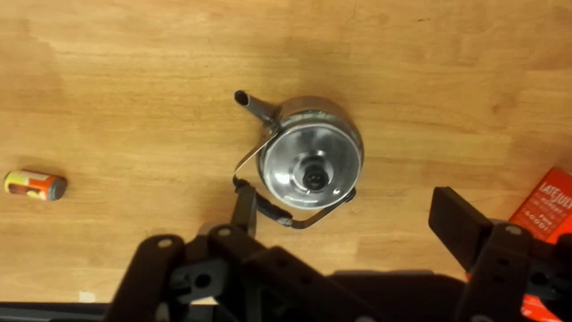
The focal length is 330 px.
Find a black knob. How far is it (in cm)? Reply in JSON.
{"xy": [316, 179], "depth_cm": 31.3}
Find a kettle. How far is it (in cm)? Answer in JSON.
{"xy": [309, 149], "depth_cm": 30.9}
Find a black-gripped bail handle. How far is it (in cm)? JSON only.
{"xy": [269, 209], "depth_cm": 36.5}
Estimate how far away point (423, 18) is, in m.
0.335
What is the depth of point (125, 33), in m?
0.334
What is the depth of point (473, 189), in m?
0.433
